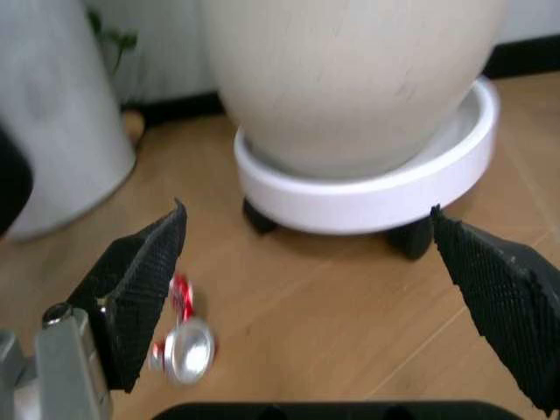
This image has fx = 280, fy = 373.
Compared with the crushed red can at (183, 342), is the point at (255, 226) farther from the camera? Yes.
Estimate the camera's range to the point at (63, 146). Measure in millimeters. 608 mm.
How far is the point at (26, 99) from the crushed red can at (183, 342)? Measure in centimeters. 52 cm.
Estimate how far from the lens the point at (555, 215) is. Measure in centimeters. 38 cm.
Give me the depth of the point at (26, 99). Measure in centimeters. 56 cm.
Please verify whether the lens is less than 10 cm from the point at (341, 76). No.
